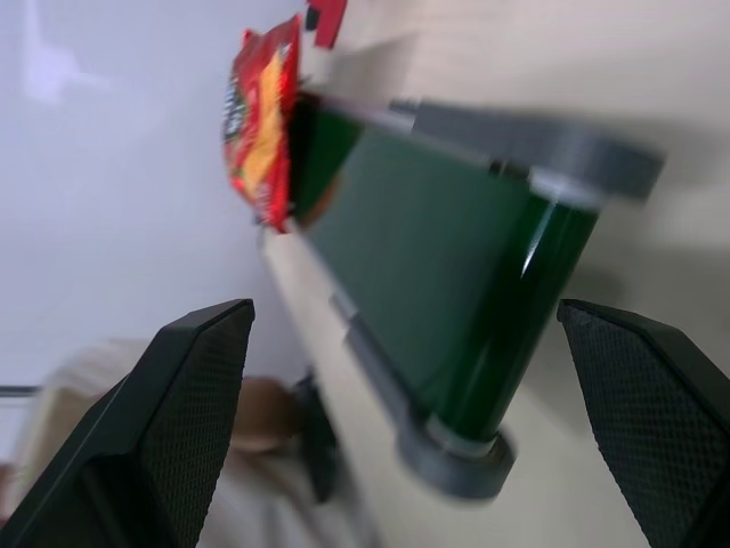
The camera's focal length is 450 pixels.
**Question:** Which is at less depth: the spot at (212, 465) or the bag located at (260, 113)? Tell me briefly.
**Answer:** The spot at (212, 465) is nearer.

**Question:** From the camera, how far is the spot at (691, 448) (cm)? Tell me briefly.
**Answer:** It's 6.2 cm away.

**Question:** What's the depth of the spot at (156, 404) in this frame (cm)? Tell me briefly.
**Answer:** 6.1 cm from the camera.

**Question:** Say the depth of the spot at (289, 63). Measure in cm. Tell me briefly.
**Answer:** Looks like 29.7 cm.

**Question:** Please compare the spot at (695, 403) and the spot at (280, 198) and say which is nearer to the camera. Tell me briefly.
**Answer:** The spot at (695, 403) is in front.

